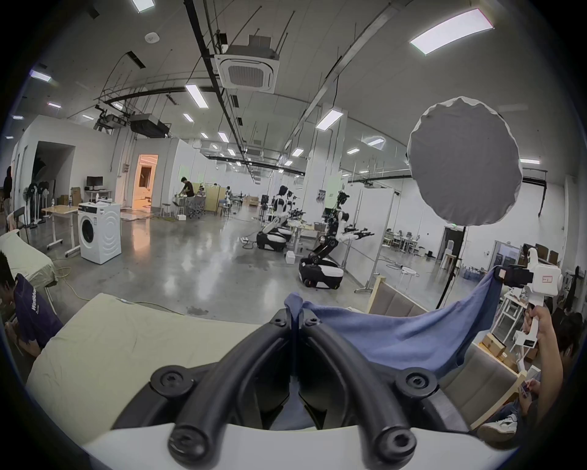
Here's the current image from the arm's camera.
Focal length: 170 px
(1) What's the range from the camera to the surface at (157, 219), in m? Format: JSON
Solution: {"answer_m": 4.65}
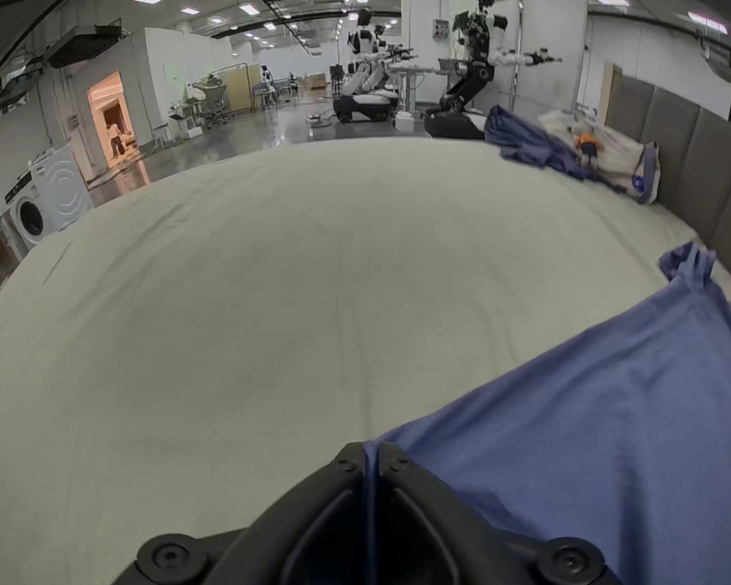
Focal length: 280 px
(2) What's the range from the camera to the surface at (240, 241), in m? Format: JSON
Solution: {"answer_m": 0.28}
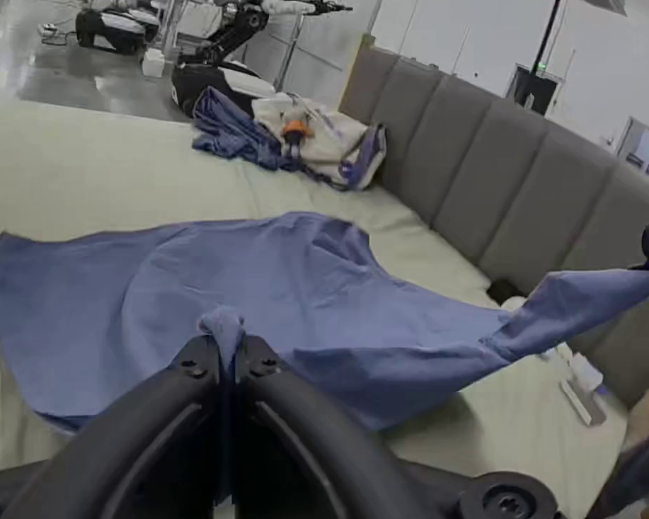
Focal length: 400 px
(3) What's the range from the camera to the surface at (199, 415), in m? Format: JSON
Solution: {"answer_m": 0.08}
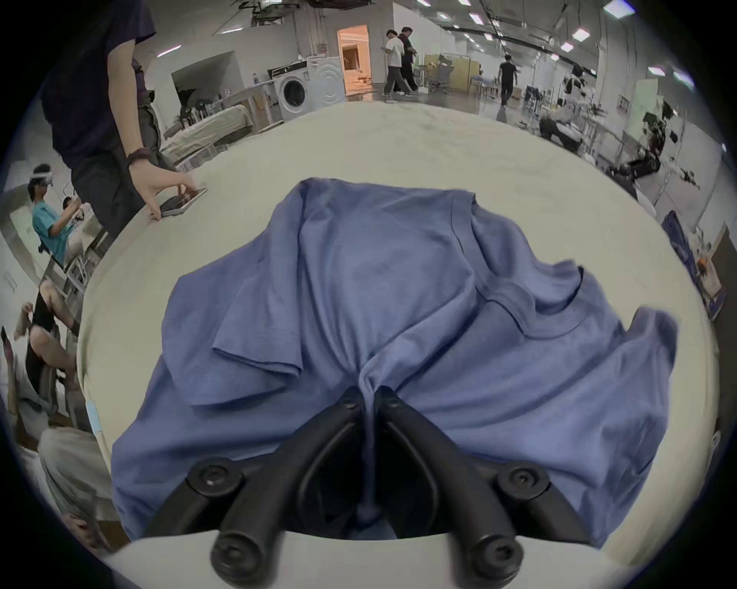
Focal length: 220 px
(4) What's the range from the camera to the surface at (199, 322), in m? Format: JSON
Solution: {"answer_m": 0.13}
